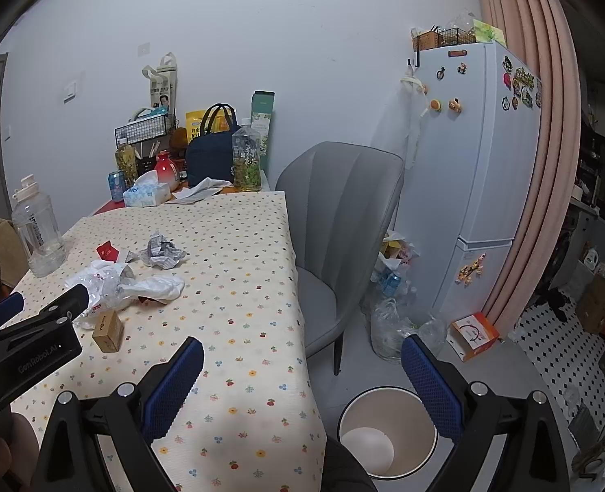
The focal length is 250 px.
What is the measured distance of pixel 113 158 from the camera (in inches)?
35.87

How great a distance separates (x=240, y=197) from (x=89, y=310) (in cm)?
50.7

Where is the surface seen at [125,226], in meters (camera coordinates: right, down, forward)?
(-0.464, -0.060, 0.536)

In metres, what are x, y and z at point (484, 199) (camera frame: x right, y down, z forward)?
(0.694, -0.194, 0.762)

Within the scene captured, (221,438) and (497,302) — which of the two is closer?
(221,438)

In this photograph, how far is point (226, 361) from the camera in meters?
0.237

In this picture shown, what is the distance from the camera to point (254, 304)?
1.045ft

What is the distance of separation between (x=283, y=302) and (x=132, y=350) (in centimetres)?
20.7

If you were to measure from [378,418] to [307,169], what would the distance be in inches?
32.78

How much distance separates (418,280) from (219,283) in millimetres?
1104

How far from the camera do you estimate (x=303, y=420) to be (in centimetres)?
18.7

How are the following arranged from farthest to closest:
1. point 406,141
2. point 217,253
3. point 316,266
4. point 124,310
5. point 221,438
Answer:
point 406,141
point 316,266
point 217,253
point 124,310
point 221,438

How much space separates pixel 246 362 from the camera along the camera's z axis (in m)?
0.237

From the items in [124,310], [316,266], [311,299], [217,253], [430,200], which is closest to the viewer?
[124,310]

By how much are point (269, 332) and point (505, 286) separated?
134.3 centimetres

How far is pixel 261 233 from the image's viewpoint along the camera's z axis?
499 millimetres

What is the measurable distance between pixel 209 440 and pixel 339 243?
26.47 inches

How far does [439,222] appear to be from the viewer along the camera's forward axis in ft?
3.298

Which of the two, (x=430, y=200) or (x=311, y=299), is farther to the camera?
(x=430, y=200)

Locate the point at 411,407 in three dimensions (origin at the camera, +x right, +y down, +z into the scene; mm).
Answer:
(275, 397, 486)

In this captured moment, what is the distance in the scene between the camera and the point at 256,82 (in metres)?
0.927

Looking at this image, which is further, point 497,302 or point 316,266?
point 497,302

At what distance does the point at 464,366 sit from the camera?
0.953 meters
